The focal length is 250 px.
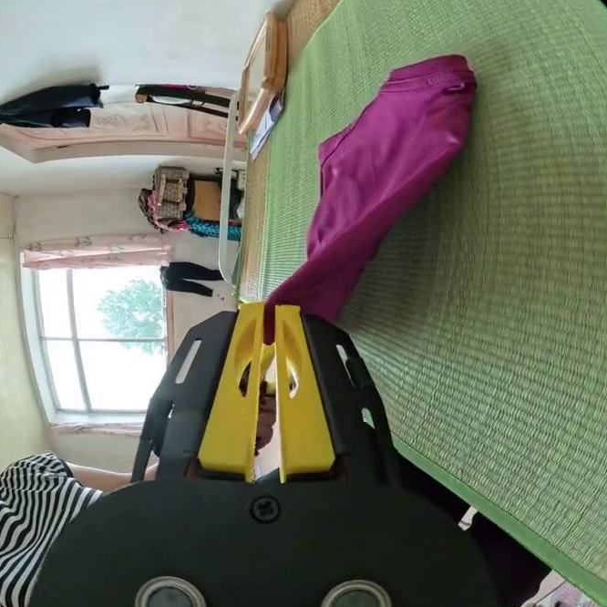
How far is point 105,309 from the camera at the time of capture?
291.2cm

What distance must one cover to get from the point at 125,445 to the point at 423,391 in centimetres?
459.8

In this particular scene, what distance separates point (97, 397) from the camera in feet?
10.095

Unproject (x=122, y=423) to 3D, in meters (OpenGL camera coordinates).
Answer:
(-2.796, -1.911, -3.059)

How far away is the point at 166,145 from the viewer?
1.740 meters

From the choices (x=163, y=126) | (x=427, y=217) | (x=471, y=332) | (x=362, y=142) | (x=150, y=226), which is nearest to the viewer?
(x=471, y=332)

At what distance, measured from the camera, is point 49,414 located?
2.554m

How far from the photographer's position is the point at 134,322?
311.5cm

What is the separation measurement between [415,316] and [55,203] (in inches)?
156.28

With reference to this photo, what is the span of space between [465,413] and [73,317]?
433.6cm

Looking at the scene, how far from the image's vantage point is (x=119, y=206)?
2495mm

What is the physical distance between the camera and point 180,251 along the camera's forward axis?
2.927 m

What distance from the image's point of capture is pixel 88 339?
9.488ft

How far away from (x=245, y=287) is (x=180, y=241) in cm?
246.3

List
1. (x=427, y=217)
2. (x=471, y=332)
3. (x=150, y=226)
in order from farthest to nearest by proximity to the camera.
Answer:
1. (x=150, y=226)
2. (x=427, y=217)
3. (x=471, y=332)

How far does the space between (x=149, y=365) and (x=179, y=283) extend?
57.72 inches

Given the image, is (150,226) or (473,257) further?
(150,226)

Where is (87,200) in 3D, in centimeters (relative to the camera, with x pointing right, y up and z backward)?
(-266.5, 135.5, -229.3)

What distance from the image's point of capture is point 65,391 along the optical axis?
2.837 metres

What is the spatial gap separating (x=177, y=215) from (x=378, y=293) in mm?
2384

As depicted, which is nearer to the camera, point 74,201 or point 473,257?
point 473,257

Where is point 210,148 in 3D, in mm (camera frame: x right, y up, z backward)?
(-773, 1387, -1907)

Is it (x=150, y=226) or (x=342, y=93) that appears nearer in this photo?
(x=342, y=93)
